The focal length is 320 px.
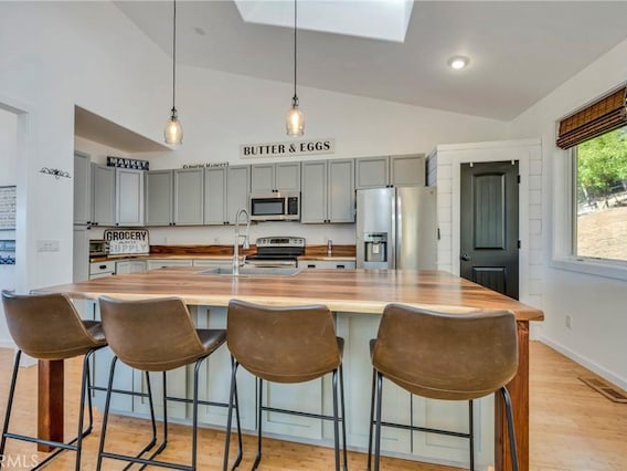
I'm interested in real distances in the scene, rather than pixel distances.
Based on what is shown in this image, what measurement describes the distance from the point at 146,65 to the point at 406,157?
3642 mm

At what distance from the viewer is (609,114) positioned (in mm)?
2583

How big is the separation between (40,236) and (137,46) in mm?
2722

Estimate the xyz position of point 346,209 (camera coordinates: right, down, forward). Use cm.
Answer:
(41, -34, 415)

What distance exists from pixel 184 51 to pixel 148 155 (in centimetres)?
162

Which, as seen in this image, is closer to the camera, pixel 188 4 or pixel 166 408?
pixel 166 408

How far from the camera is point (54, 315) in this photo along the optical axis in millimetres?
1333

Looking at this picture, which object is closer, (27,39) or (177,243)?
(27,39)

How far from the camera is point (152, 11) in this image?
3513 millimetres

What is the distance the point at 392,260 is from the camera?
3.57 m

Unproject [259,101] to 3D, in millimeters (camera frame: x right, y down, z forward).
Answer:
(-790, -1957, 4619)

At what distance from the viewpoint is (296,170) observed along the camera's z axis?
427 centimetres

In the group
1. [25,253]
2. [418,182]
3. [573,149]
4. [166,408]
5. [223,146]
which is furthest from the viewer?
[223,146]

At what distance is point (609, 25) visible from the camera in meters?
2.26

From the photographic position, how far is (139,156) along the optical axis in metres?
4.88

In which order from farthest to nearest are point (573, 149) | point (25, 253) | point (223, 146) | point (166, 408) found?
point (223, 146), point (573, 149), point (25, 253), point (166, 408)

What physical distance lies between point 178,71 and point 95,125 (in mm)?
1610

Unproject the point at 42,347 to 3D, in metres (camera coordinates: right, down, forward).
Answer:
(-1.21, 0.50, 1.37)

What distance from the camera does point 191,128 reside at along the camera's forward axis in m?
4.79

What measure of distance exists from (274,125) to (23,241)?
319 cm

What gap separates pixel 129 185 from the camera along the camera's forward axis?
440cm

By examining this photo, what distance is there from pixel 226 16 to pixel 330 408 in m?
3.56

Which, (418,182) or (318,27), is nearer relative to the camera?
(318,27)
